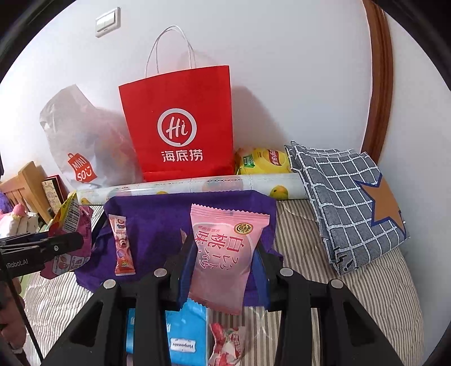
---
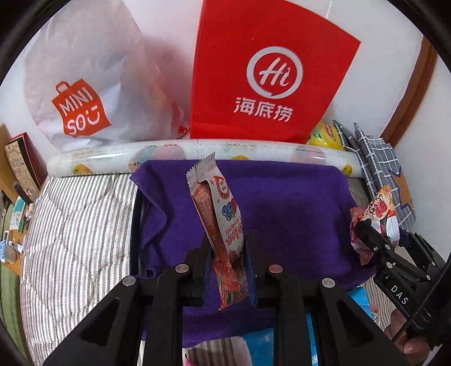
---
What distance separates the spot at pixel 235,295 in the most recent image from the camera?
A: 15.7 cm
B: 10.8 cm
B
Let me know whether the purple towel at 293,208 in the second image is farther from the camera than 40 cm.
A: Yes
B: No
B
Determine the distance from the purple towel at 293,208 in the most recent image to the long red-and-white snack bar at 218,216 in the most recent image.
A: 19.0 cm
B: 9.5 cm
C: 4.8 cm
A
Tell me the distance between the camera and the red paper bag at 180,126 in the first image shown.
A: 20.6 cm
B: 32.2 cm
B
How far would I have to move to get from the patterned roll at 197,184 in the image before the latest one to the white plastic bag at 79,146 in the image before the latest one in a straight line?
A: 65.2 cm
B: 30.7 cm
B
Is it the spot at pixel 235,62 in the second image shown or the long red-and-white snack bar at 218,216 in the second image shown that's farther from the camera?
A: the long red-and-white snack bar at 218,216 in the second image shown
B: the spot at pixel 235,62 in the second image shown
B
